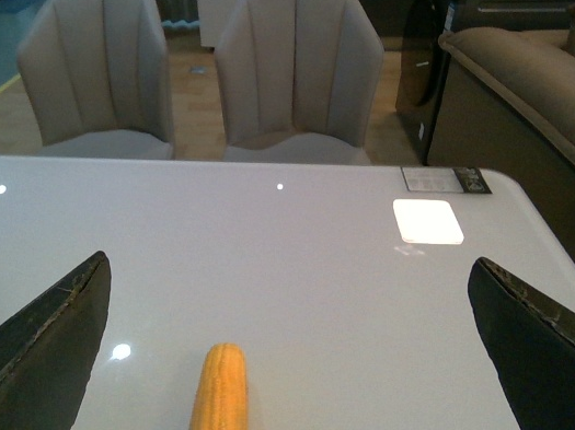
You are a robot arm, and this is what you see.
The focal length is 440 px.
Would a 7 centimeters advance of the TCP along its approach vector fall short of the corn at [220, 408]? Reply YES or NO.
YES
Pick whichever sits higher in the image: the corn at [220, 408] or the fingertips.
the fingertips
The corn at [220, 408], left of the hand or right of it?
left
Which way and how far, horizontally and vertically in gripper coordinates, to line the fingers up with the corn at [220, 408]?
left by 3.5 centimeters, then down by 27.4 centimeters
